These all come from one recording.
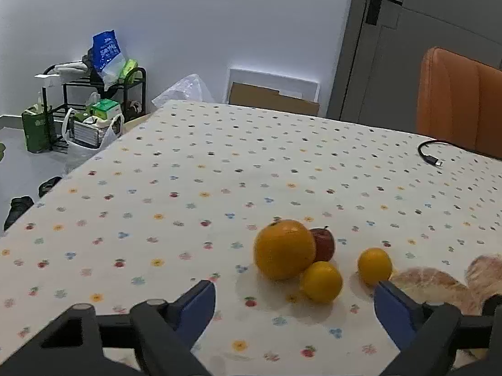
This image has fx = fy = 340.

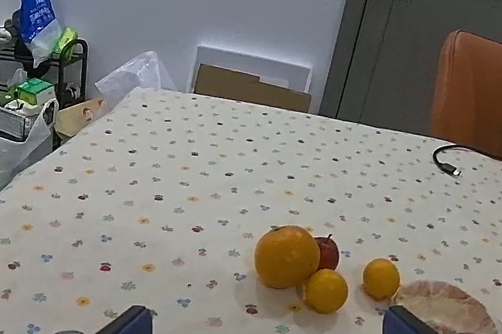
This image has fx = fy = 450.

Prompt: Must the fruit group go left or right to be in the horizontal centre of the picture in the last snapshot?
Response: Left

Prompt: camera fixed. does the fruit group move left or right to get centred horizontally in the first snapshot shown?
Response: Left

